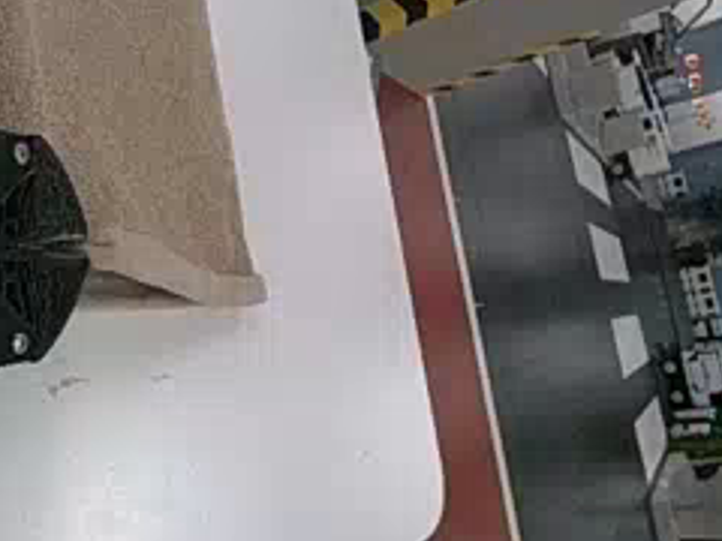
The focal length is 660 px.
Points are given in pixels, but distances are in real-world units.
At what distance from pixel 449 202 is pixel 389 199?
271.2 centimetres

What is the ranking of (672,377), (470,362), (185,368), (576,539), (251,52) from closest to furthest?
(185,368) < (251,52) < (470,362) < (576,539) < (672,377)

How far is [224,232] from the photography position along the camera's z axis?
0.337m

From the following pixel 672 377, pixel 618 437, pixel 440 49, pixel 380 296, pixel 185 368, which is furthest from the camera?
pixel 672 377

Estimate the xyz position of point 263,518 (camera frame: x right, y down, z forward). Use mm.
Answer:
(-49, 123, 325)

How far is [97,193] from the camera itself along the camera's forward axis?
265 millimetres

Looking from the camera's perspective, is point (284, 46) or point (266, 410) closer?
point (266, 410)

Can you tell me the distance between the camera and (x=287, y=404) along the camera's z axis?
0.359 meters

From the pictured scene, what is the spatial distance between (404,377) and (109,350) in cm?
26.1

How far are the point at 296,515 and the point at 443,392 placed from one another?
2335mm

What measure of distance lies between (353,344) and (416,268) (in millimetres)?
2256

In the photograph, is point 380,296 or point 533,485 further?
point 533,485

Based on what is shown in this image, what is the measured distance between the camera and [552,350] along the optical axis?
13.768 ft

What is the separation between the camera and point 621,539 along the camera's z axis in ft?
15.322

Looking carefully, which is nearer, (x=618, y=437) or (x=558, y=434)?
(x=558, y=434)

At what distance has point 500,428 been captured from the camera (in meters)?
3.104

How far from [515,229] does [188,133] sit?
3.937 metres

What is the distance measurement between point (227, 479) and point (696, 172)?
14.355m

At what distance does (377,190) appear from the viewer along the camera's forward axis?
20.08 inches

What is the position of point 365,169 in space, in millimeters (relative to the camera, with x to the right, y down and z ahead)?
(2, -77, 500)

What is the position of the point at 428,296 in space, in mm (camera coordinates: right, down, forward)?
(269, 102, 2720)

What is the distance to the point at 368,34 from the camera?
92.75 inches

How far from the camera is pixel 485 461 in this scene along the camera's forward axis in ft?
9.418
